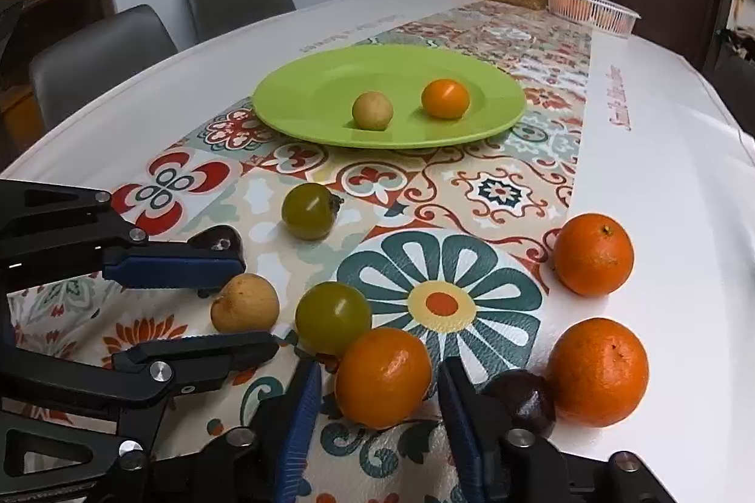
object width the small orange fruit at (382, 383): 2.8 centimeters
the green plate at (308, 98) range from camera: 28.4 centimeters
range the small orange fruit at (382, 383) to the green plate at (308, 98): 25.4 centimeters
